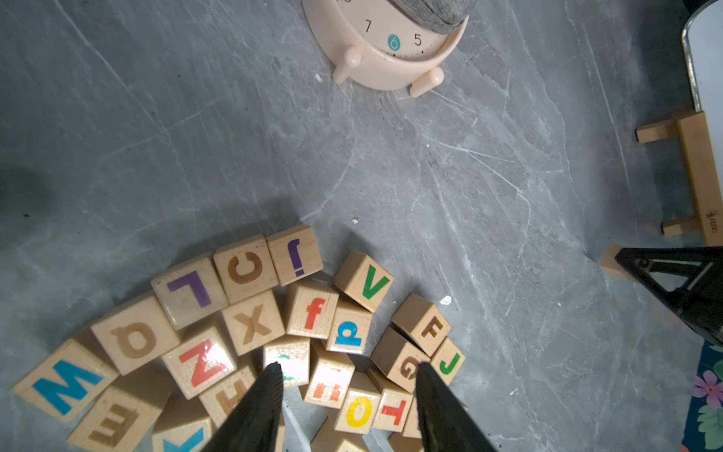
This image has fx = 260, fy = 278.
In this photo, of the point at column 219, row 351 and the point at column 334, row 368, the more distant one is the point at column 334, row 368.
The distance between the lens and the point at column 370, row 34 is 7.0 inches.
The camera is separated from the point at column 465, row 314 by 10.3 inches.
From where the picture was taken, the point at column 397, row 135 is about 8.7 inches away.
The point at column 598, row 152 sits 13.5 inches from the camera.
A straight line from the point at column 397, row 135 to the point at column 219, row 351 would be 7.6 inches long.
The point at column 589, row 317 has a depth from the camera of 13.8 inches.
